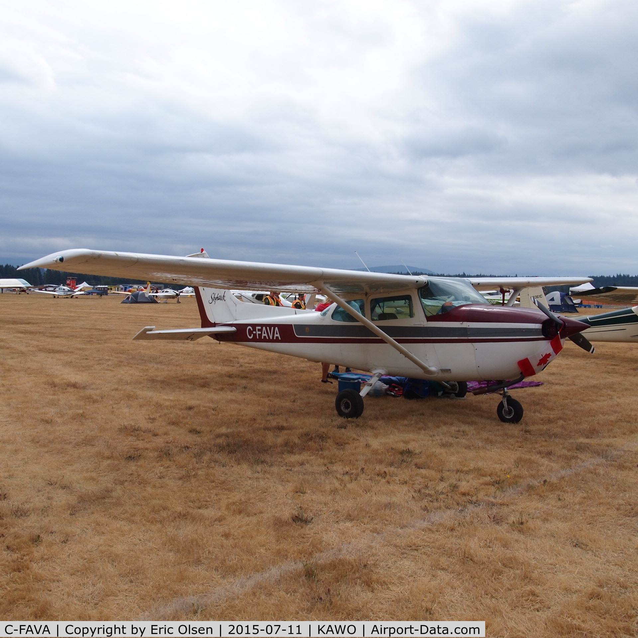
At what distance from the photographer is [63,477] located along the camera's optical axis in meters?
4.65

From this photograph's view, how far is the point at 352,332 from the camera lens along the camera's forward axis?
25.7 ft

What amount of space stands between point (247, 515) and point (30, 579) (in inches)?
62.2

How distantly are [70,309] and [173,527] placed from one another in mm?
34634

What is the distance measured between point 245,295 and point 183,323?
471 cm

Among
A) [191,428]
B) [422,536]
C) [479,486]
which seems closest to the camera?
[422,536]

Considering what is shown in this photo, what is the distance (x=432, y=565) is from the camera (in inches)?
124

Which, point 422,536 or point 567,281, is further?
point 567,281

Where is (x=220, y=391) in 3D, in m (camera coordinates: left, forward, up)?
(1.90, 8.78, -1.41)

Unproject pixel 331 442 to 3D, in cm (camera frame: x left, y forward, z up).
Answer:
(-16, 590, -161)

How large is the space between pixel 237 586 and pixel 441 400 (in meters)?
6.01

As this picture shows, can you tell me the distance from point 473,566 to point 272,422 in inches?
162

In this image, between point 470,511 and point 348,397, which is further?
point 348,397

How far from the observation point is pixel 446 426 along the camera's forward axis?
21.9 feet

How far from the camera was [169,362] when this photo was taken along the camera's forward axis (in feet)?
38.6

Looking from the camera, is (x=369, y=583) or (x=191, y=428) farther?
(x=191, y=428)

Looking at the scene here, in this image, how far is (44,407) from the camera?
719 cm

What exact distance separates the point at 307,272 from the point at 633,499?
13.9ft

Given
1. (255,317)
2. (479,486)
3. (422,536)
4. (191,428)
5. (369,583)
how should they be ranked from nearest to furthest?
(369,583)
(422,536)
(479,486)
(191,428)
(255,317)

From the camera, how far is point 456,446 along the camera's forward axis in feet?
18.8

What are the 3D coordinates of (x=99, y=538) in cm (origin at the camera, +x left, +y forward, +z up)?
(169, 349, -169)

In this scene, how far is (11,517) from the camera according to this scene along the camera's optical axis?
3.77m

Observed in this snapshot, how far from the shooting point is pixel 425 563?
3172mm
